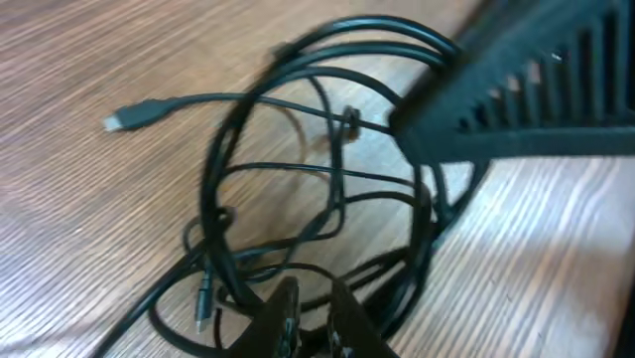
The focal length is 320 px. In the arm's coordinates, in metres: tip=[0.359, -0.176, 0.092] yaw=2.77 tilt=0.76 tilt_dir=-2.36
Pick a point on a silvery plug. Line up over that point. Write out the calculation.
Silvery plug: at (125, 120)
Where the gripper would land: (251, 273)
Error right in the image ≈ -0.076 m
Error up in the image ≈ 0.082 m
Image right, in the arm's axes = (cos(yaw), sin(yaw)) = (cos(2.77), sin(2.77)) = (-0.932, 0.363)
Image up, in the arm's axes = (-sin(yaw), cos(yaw)) = (-0.363, -0.932)
Move = error right × image right + error up × image up = -0.076 × (-0.932, 0.363) + 0.082 × (-0.363, -0.932) = (0.041, -0.104) m
New position = tip + move = (0.359, -0.176) + (0.041, -0.104) = (0.400, -0.280) m
Length of the move = √(0.041² + (-0.104)²) = 0.112 m
Lined up to begin with (within 0.02 m)? 0.112 ≥ 0.02, so no
